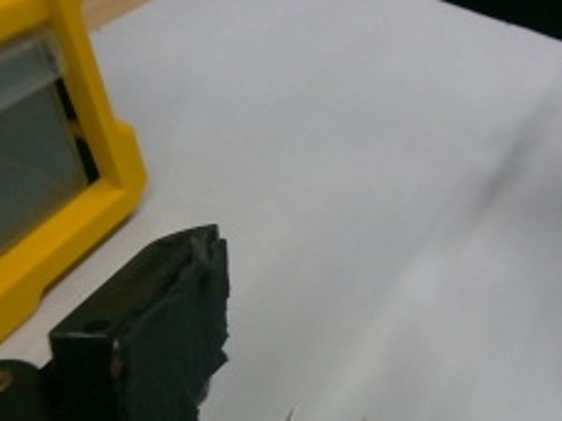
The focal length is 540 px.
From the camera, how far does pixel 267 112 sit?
1.158 feet

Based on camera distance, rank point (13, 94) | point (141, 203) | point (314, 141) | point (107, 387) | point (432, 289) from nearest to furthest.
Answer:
point (107, 387) → point (13, 94) → point (432, 289) → point (141, 203) → point (314, 141)

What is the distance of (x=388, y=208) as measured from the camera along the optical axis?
0.962 feet

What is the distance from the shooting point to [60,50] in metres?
0.219

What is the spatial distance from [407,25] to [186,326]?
1.310 feet

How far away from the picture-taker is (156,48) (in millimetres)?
406

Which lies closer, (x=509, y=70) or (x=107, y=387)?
(x=107, y=387)

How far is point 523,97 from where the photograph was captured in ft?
1.184

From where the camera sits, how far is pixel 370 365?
0.753 ft

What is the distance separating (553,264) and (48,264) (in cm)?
24.3

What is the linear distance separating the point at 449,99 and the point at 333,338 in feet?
0.667

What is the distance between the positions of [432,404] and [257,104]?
22.1 cm

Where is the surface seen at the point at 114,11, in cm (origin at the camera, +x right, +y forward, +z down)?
(-13.0, 46.7, -16.0)

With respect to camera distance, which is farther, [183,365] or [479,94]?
[479,94]

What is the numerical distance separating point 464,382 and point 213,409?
107mm

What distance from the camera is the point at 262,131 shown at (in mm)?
340

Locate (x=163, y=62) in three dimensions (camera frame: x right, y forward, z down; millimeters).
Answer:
(-78, 393, -101)

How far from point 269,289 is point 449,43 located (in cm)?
26.4

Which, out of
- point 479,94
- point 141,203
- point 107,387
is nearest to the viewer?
point 107,387

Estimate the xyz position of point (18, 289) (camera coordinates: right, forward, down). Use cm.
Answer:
(-10.7, 24.1, 3.3)

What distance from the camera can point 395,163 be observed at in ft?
1.039

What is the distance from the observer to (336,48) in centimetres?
40.3

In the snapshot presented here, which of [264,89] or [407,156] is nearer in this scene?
[407,156]
